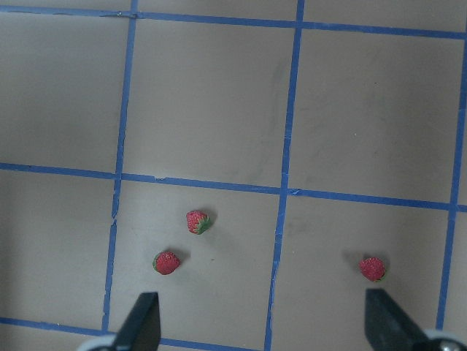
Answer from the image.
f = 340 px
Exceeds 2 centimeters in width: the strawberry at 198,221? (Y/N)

Y

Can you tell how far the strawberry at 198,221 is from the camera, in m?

0.468 meters

